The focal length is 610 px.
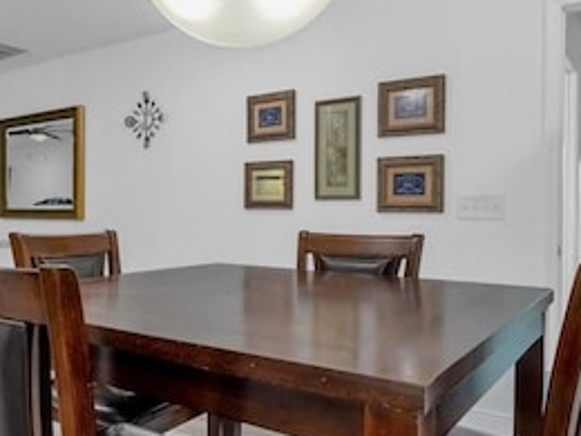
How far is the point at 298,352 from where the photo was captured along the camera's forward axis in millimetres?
936

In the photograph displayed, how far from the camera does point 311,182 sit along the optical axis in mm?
3718

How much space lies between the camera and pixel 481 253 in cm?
326

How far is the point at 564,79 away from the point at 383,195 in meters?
1.00

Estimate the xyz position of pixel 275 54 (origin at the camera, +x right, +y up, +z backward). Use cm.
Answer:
(-12, 101, -384)

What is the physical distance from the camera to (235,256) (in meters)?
4.03

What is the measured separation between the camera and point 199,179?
13.6 ft

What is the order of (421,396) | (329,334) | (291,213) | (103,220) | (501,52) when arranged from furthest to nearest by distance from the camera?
(103,220) → (291,213) → (501,52) → (329,334) → (421,396)

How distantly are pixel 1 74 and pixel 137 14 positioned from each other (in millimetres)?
2131

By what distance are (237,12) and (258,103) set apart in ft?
7.77

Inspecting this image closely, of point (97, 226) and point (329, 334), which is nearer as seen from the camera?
point (329, 334)

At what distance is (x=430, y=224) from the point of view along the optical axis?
3.39 metres

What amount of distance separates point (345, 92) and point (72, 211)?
2475mm

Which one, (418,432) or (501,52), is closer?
(418,432)

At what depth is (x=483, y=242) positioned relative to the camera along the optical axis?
3.26 meters

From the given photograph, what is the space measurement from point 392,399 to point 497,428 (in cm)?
274

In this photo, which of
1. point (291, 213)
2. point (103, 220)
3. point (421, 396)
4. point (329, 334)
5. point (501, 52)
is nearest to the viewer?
point (421, 396)

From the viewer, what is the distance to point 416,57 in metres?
3.42

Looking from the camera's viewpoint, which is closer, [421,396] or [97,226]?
[421,396]

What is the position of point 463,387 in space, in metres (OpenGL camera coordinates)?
(0.27, -0.28, -1.07)

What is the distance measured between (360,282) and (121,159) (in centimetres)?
301

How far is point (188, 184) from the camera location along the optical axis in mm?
4212

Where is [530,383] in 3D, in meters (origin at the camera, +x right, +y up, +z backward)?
(0.63, -0.45, -1.80)
